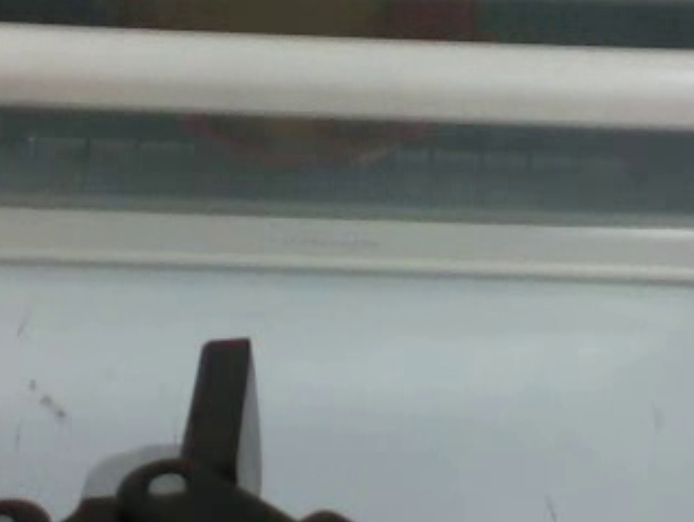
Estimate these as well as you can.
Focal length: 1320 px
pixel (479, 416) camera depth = 60 cm.
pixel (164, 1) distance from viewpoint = 40 cm.
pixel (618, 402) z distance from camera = 61 cm.
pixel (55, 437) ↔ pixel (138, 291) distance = 8 cm.
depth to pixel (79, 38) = 35 cm.
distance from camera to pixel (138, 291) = 62 cm.
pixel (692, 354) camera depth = 62 cm.
